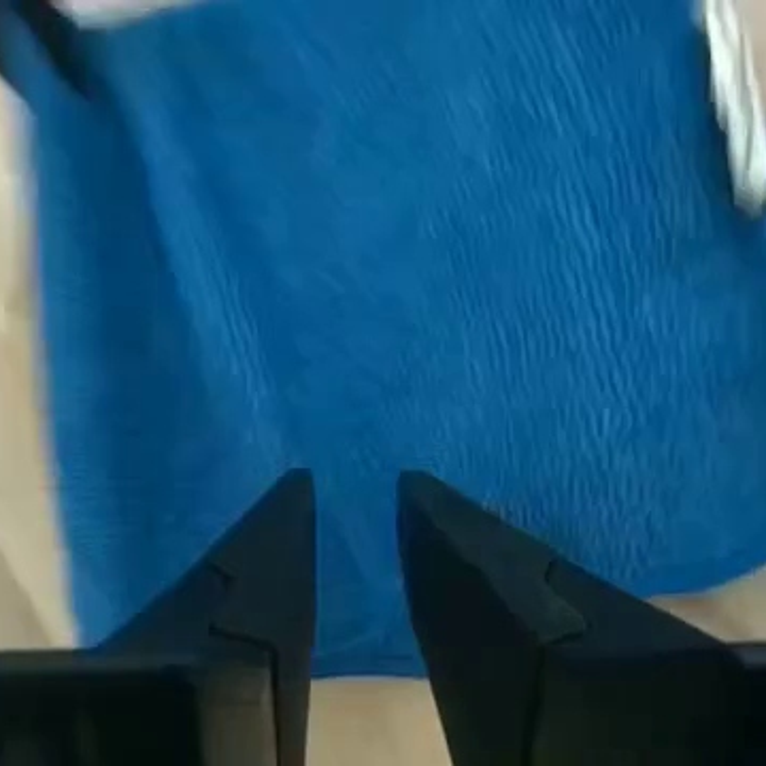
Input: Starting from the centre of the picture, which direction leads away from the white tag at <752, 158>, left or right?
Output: left
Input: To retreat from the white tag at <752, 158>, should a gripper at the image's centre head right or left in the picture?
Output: left
